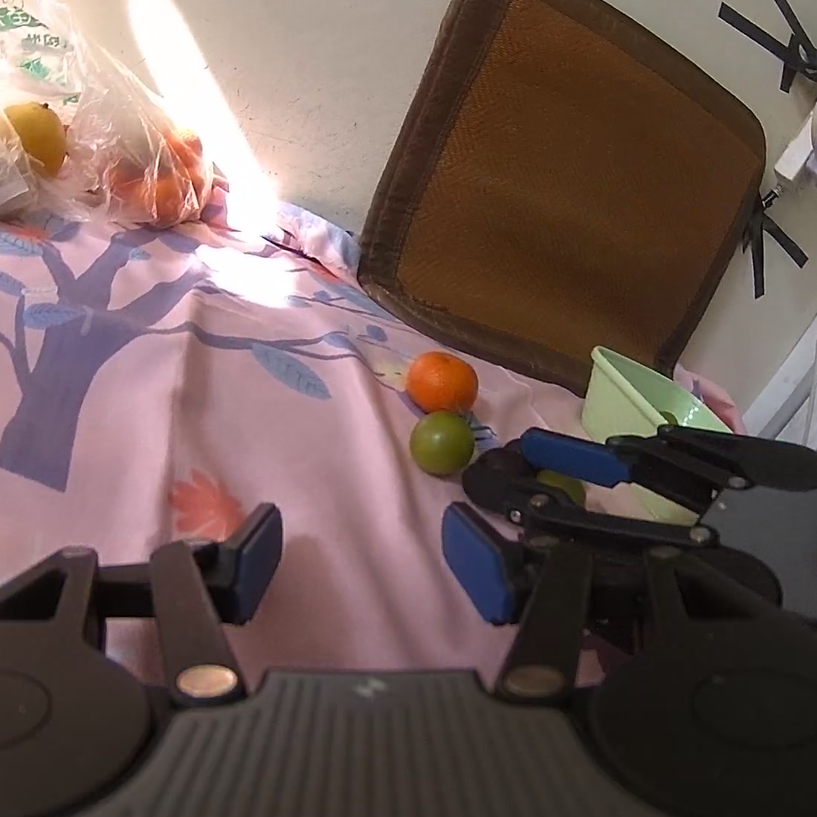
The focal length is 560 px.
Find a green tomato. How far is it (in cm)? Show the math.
Location: (441, 438)
Edge pixels: (409, 443), (473, 443)
Apparent span = 473 - 409 = 64 px
Actual span ~ 2.8 cm
Distance = focal length * actual span / apparent span = 560 * 2.8 / 64 = 24.5 cm
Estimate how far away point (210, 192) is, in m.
0.39
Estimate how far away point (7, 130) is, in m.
0.24
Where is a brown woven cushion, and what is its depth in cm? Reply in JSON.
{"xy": [565, 196], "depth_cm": 44.2}
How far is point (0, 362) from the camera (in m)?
0.17
